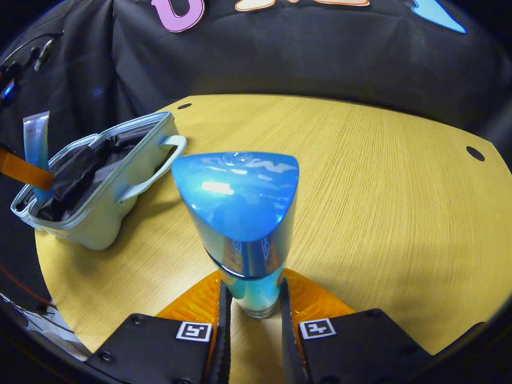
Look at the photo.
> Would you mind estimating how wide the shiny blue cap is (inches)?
It measures about 1.2 inches.
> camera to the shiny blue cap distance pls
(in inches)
Its depth is about 2.5 inches.
